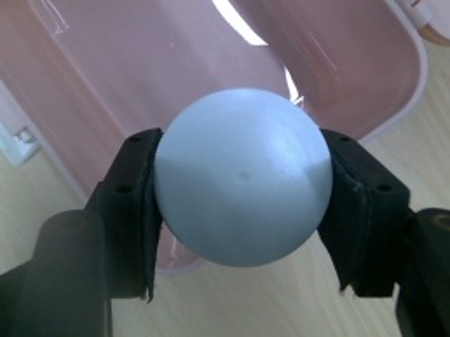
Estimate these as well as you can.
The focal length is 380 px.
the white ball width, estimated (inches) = 1.6
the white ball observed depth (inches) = 3.2
